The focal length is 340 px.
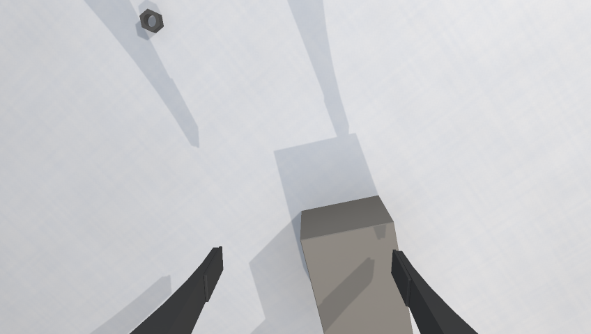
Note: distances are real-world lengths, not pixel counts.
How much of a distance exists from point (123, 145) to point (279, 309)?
0.140 metres

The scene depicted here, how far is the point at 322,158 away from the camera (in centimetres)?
19.4

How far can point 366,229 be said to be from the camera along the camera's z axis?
0.537 feet

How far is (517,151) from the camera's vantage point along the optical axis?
189mm

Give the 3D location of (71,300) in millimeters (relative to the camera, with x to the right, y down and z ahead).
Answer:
(-148, 89, 226)

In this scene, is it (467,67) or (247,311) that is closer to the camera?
(467,67)

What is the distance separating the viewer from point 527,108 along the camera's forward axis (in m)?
0.182

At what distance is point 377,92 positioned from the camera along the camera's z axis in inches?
7.20

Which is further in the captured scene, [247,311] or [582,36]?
[247,311]

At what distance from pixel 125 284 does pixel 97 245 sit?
31 mm

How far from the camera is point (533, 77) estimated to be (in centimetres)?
17.8

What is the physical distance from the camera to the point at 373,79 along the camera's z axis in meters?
0.181

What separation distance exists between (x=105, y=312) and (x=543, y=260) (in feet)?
0.919

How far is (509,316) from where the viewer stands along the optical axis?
217 mm

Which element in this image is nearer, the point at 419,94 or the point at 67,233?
the point at 419,94

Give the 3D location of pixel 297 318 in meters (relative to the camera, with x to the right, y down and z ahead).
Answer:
(0.002, 0.099, 0.223)

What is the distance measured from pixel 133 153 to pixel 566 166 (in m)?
0.245
